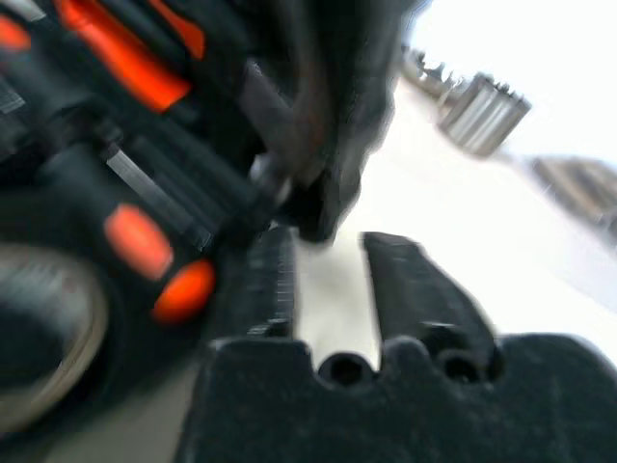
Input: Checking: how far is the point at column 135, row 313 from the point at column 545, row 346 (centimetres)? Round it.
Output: approx. 12 centimetres
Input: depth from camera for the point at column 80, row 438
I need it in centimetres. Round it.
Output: approx. 11 centimetres
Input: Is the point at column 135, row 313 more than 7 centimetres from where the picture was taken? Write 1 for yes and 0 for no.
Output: 1
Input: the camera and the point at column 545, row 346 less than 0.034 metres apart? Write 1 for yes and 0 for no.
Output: 0
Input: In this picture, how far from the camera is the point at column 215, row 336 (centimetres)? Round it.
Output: approx. 7 centimetres
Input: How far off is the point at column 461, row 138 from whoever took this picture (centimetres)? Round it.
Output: approx. 49 centimetres
